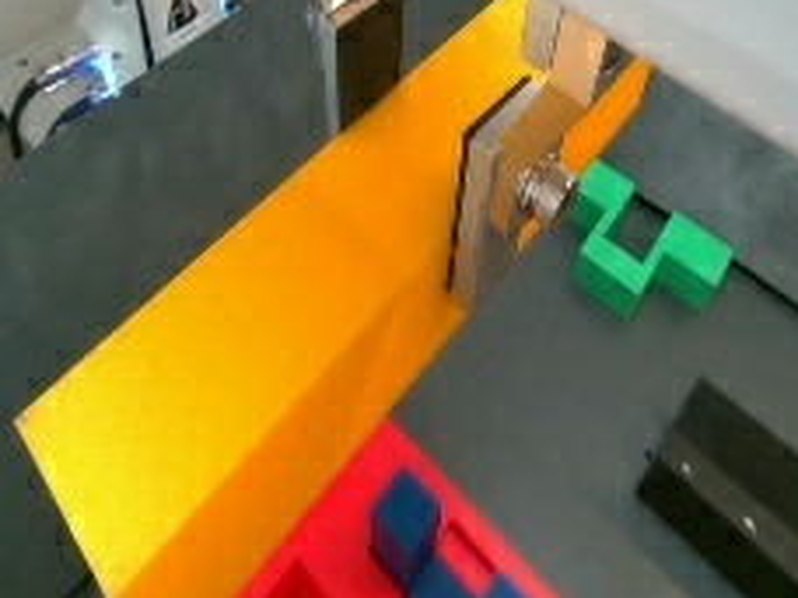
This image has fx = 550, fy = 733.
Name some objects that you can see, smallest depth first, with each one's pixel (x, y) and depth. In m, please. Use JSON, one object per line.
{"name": "dark blue block", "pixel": [404, 522], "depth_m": 0.310}
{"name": "green zigzag block", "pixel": [687, 260], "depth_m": 0.505}

